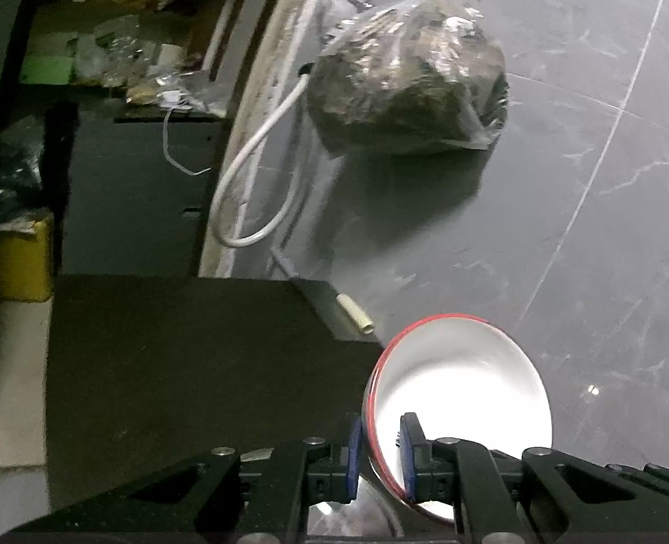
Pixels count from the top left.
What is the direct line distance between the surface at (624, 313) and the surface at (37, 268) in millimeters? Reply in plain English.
The estimated distance from the surface at (37, 268) to the surface at (624, 313) is 1879 millimetres.
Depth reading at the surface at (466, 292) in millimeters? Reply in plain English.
The estimated depth of the surface at (466, 292) from the camera is 519 millimetres.
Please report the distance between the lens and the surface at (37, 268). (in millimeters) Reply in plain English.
The depth at the surface at (37, 268) is 1416 millimetres.
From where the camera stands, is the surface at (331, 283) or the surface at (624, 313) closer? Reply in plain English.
Looking at the surface at (331, 283) and the surface at (624, 313), the camera sits closer to the surface at (624, 313).
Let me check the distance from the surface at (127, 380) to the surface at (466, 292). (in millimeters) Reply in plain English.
distance from the surface at (127, 380) to the surface at (466, 292) is roughly 425 millimetres
